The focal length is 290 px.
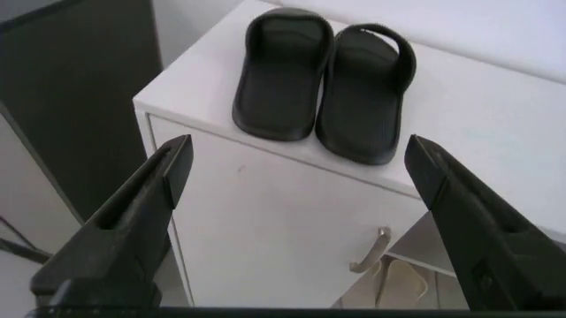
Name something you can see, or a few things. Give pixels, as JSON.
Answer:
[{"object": "black slippers", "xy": [278, 80]}]

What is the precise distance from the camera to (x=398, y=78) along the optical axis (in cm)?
33.2

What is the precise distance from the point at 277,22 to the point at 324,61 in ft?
0.248

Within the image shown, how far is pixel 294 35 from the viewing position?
13.79 inches

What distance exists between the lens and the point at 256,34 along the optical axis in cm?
34.0

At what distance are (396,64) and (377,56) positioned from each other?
0.025 metres

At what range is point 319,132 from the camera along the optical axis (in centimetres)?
29.2

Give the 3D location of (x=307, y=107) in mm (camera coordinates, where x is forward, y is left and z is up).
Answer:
(307, -27, 54)

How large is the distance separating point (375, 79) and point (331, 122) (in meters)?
0.094

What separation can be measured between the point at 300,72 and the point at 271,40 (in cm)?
5.6

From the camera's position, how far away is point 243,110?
0.975 ft

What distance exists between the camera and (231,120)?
31.0 cm

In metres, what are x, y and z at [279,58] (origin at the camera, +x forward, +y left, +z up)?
(0.349, 0.003, 0.120)

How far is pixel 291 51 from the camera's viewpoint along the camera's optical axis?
35.0 cm

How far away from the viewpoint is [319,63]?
0.342 m
